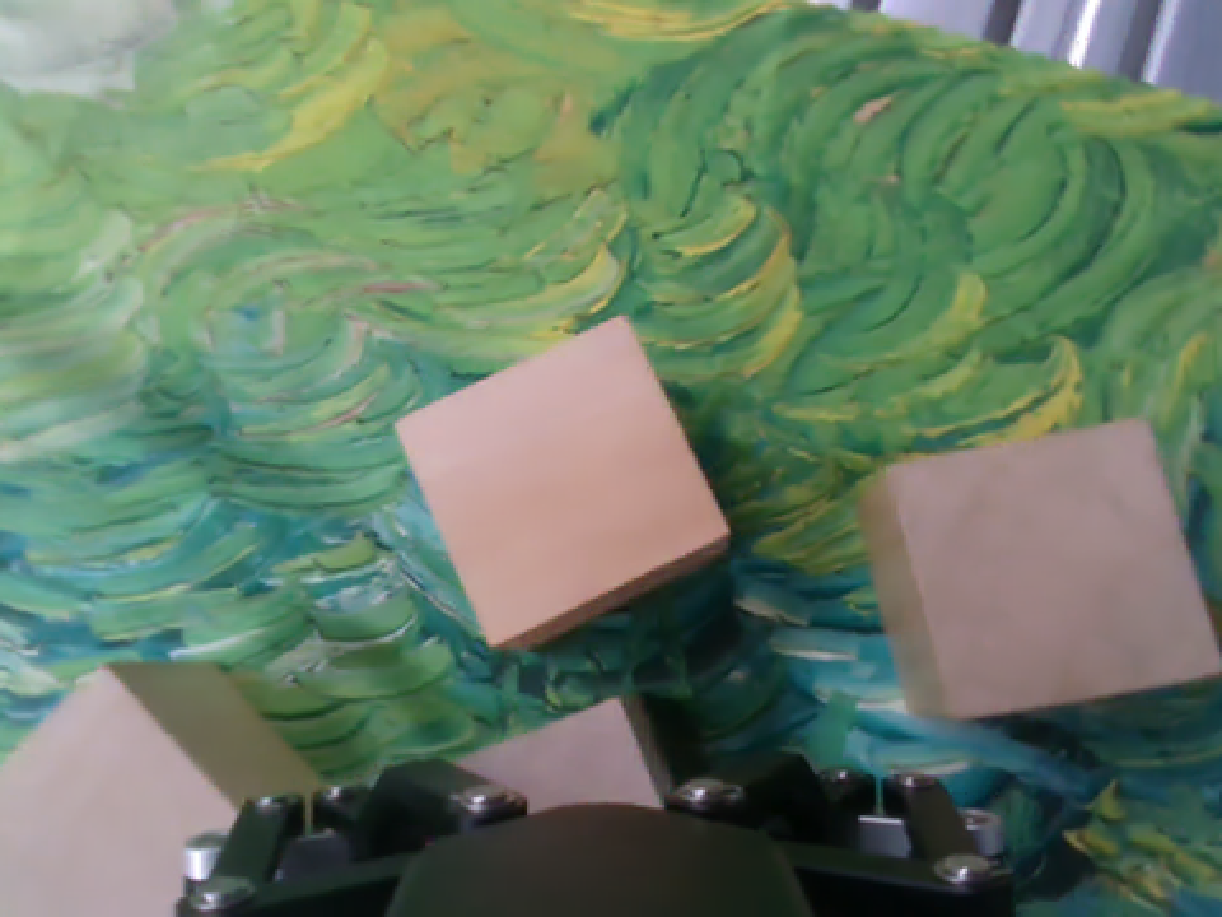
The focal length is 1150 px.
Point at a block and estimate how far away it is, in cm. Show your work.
Position in the image: (1029, 556)
Edges: (1015, 444), (1063, 704)
Size in pixels = √((1063 − 1015)² + (704 − 444)²) = 264 px
Actual size ≈ 5.6 cm
Depth = focal length × actual size / size in pixels = 1150 × 5.6 / 264 = 24.4 cm
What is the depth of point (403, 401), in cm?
32.7
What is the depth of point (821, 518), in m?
0.311
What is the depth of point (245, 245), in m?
0.338
